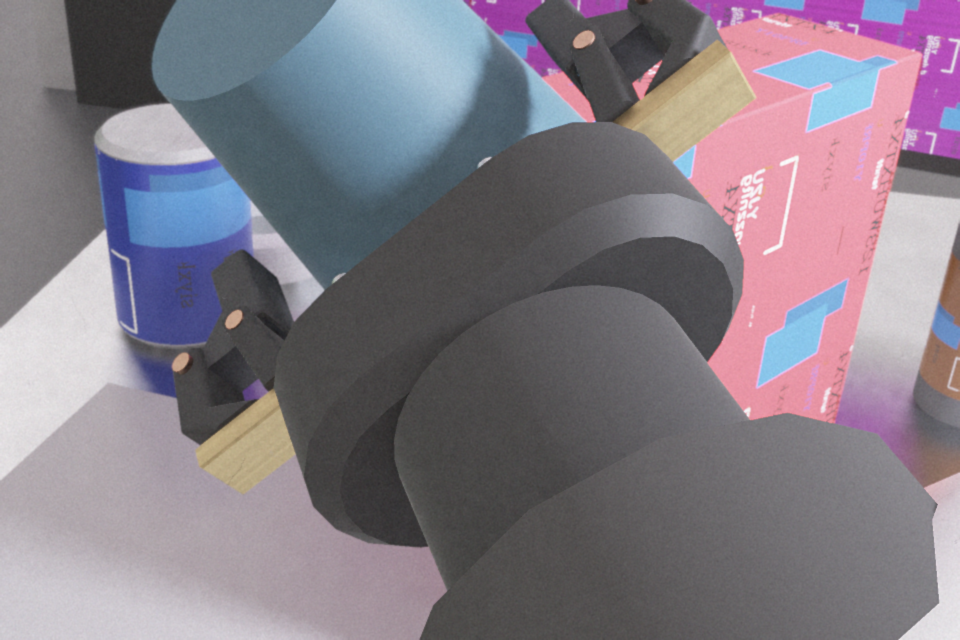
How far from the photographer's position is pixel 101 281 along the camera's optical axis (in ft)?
2.23

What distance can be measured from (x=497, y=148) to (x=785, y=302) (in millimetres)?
191

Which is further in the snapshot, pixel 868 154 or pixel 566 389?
pixel 868 154

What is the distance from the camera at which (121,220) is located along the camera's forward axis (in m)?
0.59

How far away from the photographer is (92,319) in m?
0.64

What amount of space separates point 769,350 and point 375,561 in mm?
182

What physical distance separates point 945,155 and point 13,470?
52.4cm

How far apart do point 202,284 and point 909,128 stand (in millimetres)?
406

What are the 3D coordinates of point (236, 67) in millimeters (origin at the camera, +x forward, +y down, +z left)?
(230, -49, 47)

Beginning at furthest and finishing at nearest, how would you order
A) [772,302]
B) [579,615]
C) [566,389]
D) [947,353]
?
1. [947,353]
2. [772,302]
3. [566,389]
4. [579,615]

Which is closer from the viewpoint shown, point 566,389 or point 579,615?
point 579,615

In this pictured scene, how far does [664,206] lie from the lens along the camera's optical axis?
0.631ft

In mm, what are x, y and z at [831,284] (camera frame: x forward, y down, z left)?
(430, -13, -127)

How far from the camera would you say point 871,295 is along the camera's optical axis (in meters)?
0.71

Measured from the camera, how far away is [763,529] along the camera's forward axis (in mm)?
133

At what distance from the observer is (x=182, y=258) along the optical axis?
0.59m

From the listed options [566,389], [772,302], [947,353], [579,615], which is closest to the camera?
[579,615]

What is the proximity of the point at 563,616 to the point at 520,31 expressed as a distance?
0.65 metres

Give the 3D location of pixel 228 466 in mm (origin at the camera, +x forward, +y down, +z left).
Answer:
(237, 29, 50)

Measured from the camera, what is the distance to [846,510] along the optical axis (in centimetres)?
13.7

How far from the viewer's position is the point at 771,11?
2.239 feet

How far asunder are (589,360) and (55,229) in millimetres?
2745
